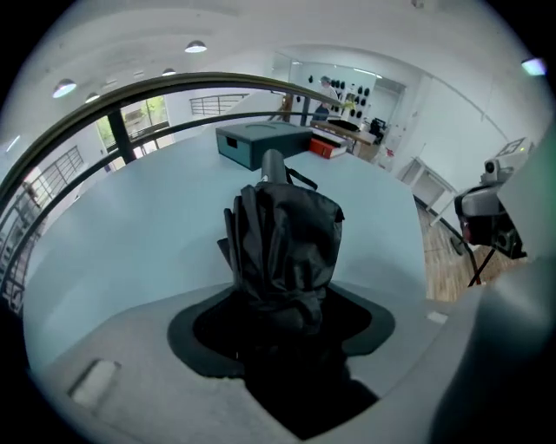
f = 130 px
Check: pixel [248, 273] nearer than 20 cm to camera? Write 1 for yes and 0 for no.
1

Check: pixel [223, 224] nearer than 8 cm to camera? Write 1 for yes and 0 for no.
0

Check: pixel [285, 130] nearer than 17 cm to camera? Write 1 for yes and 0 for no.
0

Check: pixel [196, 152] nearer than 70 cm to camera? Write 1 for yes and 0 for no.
1

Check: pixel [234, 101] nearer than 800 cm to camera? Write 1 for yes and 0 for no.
1

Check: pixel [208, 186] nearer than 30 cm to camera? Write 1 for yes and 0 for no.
1

